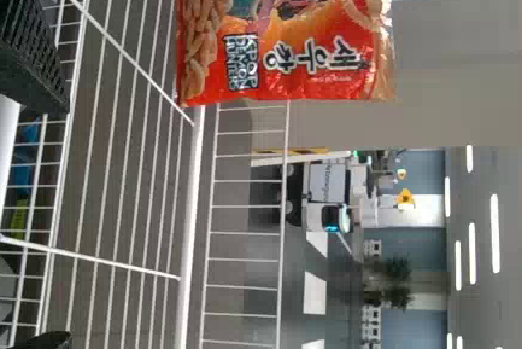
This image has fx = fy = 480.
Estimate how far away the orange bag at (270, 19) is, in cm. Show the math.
Physical size: about 19.9 cm
Edge pixels: (178, 20), (389, 18)
Apparent size = sqrt((389 - 178)^2 + (20 - 18)^2) = 211 px
Depth = focal length * physical size / apparent size = 480 * 19.9 / 211 = 45.3 cm
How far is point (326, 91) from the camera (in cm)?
45.3
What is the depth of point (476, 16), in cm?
147.3
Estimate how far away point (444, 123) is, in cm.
184.7
